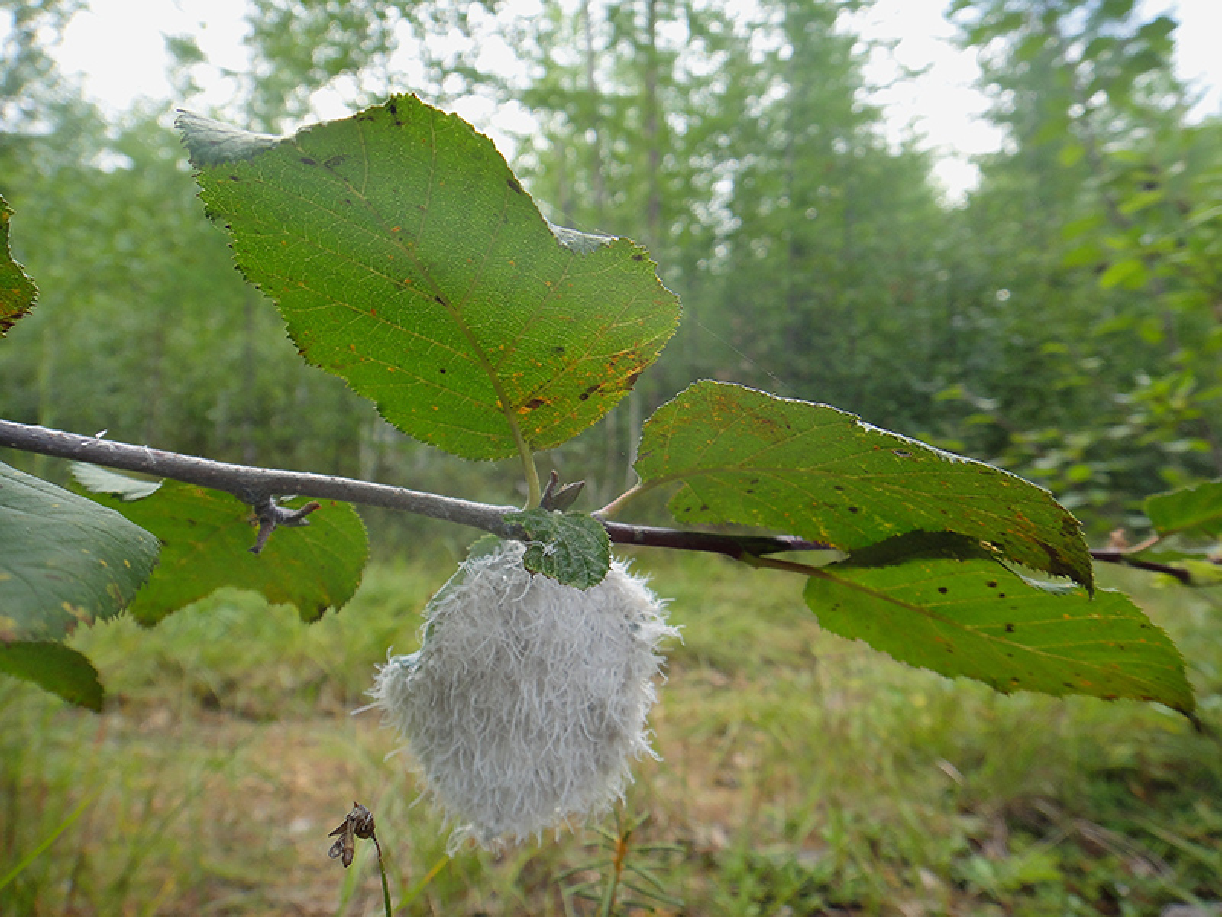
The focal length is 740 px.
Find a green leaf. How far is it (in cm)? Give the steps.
Location: (436, 275)
Edges: (179, 124), (628, 385)
Size in pixels = sqrt((628 - 179)^2 + (385 - 124)^2) = 519 px
Real size: about 5.8 cm
Depth = focal length * real size / size in pixels = 740 * 5.8 / 519 = 8.3 cm
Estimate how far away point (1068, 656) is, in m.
0.095
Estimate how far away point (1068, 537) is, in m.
0.079
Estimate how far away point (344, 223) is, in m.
0.079
